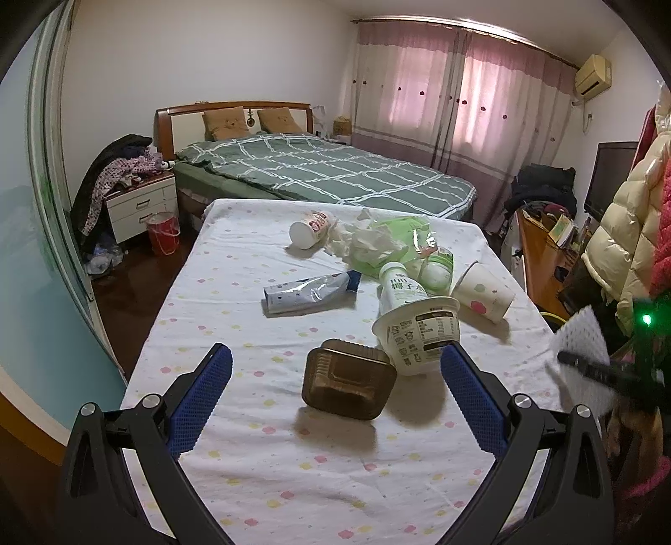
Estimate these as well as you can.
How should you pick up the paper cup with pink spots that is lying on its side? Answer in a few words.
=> Grip it gently to avoid crushing it.
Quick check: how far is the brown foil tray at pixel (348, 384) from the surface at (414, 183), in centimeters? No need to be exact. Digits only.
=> 172
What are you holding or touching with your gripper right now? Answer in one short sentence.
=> My gripper is open and isn't holding anything.
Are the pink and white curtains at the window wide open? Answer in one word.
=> No
